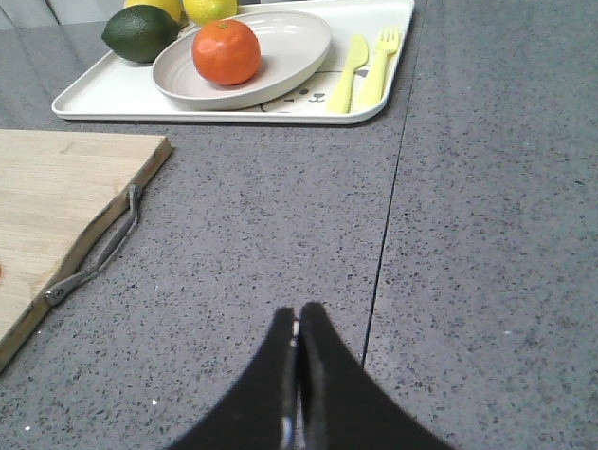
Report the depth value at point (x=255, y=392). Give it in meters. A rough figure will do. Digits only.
0.08
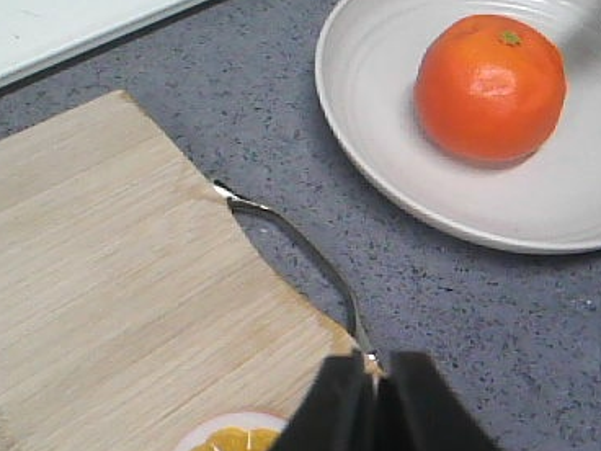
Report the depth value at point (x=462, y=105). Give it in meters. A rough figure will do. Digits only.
0.36
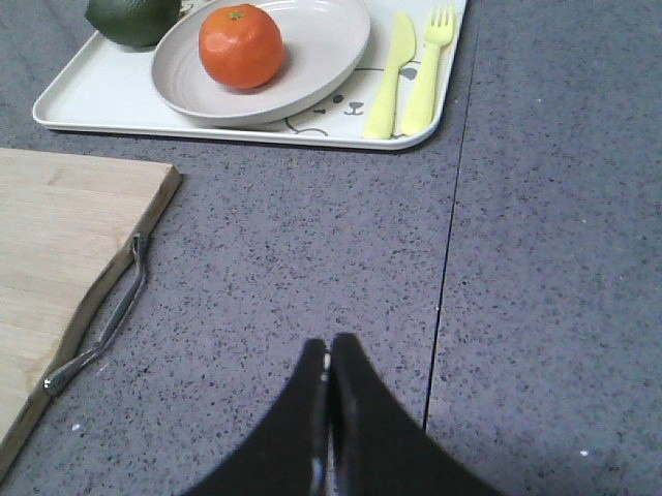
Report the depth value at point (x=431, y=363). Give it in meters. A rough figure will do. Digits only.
0.28
